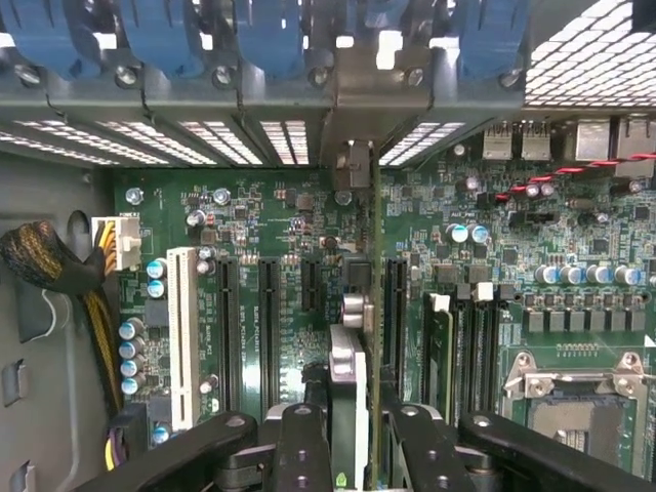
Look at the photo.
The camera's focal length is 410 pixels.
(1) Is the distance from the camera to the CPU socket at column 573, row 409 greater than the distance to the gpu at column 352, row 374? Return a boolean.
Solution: True
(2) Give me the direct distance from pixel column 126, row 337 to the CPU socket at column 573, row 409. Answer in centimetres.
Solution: 22.6 cm
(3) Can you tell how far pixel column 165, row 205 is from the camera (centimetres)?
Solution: 19.4 cm
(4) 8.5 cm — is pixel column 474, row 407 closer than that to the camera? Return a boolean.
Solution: False
